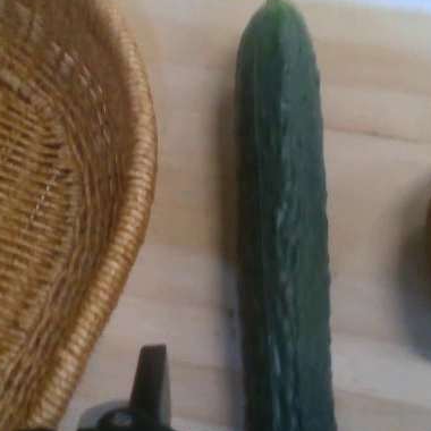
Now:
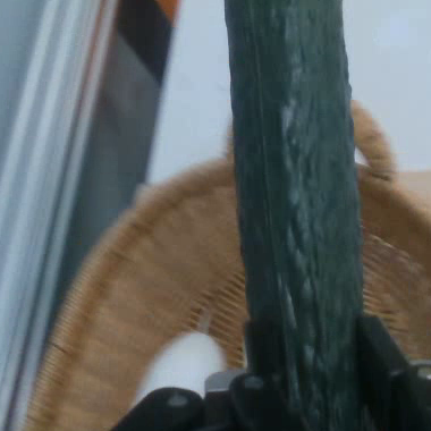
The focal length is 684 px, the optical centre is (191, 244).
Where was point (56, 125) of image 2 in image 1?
out of view
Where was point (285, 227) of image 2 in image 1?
out of view
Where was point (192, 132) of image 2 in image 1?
out of view
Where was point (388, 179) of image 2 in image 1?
out of view
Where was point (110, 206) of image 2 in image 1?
out of view
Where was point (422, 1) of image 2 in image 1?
out of view
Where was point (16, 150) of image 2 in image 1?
out of view
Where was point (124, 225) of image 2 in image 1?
out of view
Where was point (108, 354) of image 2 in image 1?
out of view
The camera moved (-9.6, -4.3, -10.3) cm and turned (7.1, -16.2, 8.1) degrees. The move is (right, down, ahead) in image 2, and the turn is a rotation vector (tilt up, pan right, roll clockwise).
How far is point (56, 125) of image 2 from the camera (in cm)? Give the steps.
Same point in image 1: out of view, so can't triangulate
Estimated depth ≈ 59.6 cm
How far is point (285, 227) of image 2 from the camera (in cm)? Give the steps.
Same point in image 1: out of view, so can't triangulate
Estimated depth ≈ 15.8 cm
